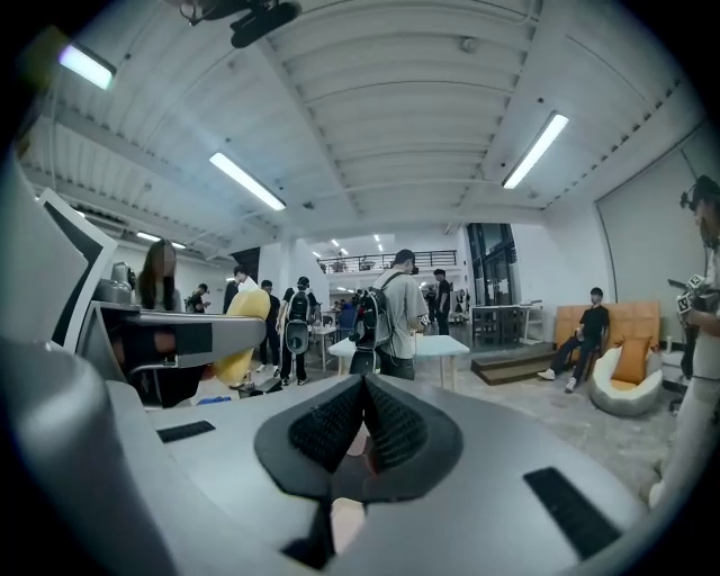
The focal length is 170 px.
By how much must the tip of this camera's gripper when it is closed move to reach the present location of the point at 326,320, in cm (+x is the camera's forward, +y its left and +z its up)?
(342.7, 74.0, -55.5)

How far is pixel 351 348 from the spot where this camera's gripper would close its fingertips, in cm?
184.9

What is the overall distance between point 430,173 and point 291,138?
1877mm

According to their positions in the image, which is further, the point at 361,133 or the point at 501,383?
the point at 501,383

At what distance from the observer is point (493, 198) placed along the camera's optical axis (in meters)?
2.423

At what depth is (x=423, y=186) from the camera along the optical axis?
2369mm

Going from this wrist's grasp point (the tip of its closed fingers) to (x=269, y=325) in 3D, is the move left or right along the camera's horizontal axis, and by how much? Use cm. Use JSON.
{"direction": "left", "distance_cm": 175.7}

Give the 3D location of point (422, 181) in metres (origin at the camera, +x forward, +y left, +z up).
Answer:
(2.091, -0.851, 1.553)

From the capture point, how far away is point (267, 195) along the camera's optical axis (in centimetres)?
192.8

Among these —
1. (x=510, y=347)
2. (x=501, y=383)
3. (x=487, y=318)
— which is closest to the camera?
(x=501, y=383)

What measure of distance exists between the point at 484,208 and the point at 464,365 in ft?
10.005

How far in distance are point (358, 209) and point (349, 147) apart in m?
1.398

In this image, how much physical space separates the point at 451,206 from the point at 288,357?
3.952 metres

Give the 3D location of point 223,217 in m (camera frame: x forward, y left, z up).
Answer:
(2.782, 2.867, 1.526)

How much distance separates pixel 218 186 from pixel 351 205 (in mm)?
2176

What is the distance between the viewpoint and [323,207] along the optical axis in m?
2.951

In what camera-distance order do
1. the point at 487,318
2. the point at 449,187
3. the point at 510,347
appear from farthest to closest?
the point at 487,318 > the point at 510,347 > the point at 449,187

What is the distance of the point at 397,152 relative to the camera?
1.734 meters

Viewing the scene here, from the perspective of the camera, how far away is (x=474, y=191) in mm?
2192

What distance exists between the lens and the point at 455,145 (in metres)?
1.523

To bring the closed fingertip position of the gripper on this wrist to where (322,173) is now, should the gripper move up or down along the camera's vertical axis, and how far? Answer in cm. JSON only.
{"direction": "up", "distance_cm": 170.5}

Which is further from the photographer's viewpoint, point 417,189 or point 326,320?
point 326,320

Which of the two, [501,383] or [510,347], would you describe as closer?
[501,383]

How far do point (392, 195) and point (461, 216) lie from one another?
1406 millimetres

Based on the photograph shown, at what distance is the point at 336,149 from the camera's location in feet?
5.485

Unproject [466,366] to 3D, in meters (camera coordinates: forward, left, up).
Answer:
(2.782, -1.971, -1.416)

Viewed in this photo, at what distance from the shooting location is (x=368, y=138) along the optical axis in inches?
60.66
